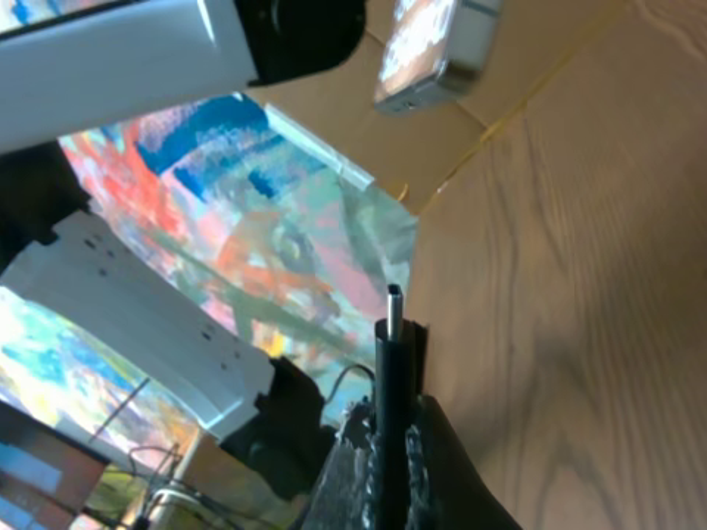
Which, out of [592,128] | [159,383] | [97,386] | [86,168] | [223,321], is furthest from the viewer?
[97,386]

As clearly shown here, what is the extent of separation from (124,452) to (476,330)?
61.95 inches

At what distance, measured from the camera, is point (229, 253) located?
1078 millimetres

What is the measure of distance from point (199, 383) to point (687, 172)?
39.7 centimetres

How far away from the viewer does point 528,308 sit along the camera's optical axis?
1.397 feet

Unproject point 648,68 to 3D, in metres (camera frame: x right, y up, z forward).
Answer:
(0.305, 0.203, 0.471)

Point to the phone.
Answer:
[432,56]

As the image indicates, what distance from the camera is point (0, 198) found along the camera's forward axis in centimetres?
29.5

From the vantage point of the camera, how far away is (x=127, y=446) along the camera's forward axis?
1.622 metres

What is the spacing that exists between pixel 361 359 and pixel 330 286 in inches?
9.16

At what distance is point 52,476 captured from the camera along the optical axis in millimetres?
1499

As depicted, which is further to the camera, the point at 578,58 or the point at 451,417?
the point at 578,58

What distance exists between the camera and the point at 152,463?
160.5 cm

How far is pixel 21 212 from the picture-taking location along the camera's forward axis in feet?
1.004

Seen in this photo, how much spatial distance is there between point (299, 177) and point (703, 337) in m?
0.761

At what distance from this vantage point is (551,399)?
339 millimetres

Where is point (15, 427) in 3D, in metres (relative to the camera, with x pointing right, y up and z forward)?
(-0.928, -0.448, 1.362)

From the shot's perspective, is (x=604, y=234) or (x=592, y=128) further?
(x=592, y=128)
